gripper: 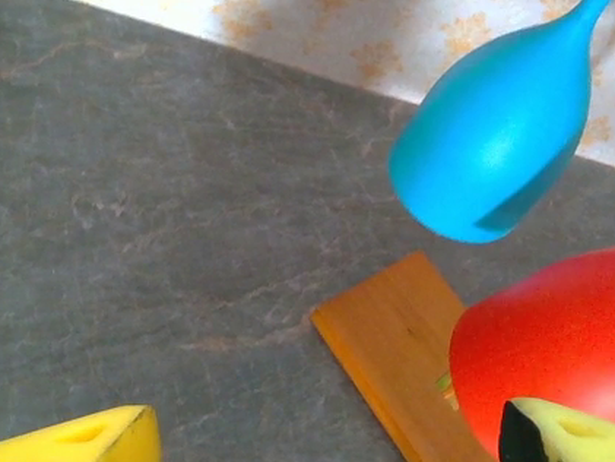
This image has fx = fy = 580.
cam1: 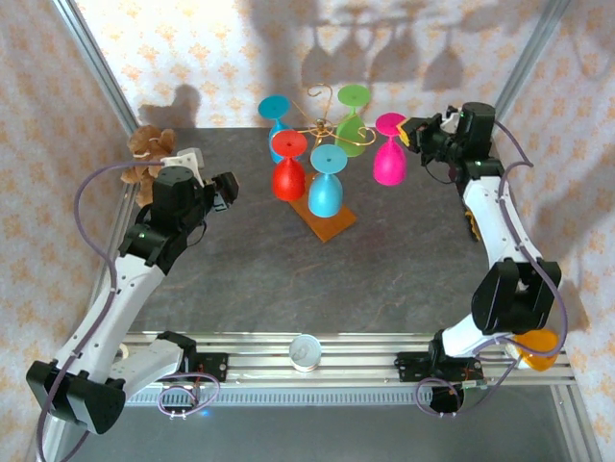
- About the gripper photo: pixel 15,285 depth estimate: 0.37 m
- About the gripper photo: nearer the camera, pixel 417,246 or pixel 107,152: Pixel 107,152
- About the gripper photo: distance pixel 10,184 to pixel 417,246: 0.33 m
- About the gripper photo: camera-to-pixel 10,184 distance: 0.41 m
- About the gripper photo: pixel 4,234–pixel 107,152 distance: 0.10 m
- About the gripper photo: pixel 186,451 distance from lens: 0.36 m
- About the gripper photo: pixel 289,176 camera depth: 0.51 m
